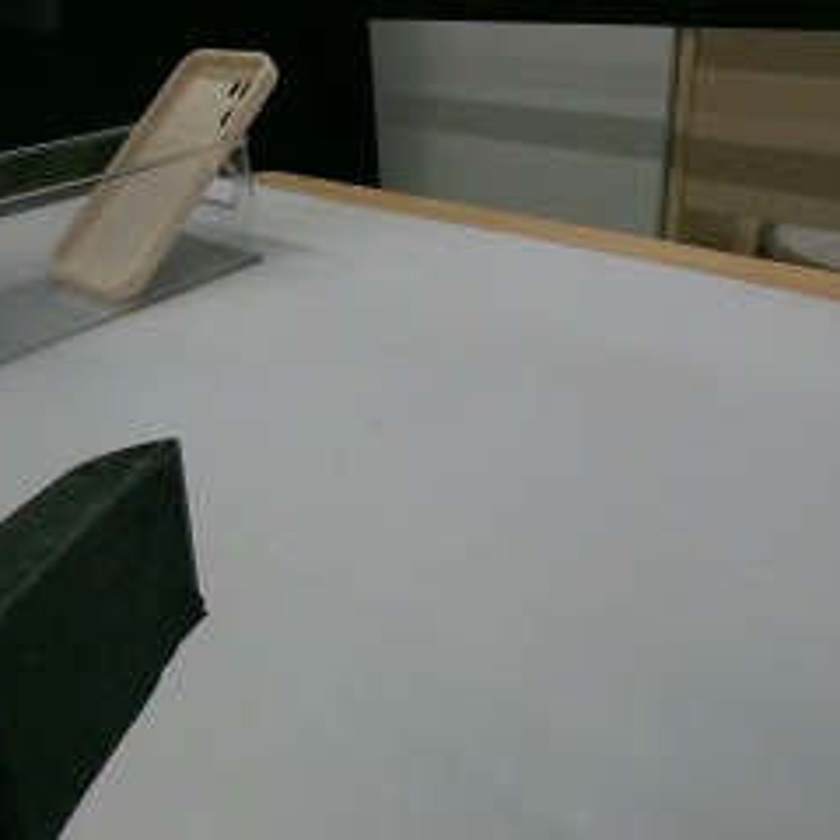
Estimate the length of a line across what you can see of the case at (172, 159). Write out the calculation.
True size ≈ 17.2 cm
Opposite edges: (82, 288), (248, 53)
Apparent size = √((248 − 82)² + (288 − 53)²) = 288 px
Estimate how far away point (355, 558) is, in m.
0.242
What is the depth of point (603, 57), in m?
1.420
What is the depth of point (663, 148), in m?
1.439
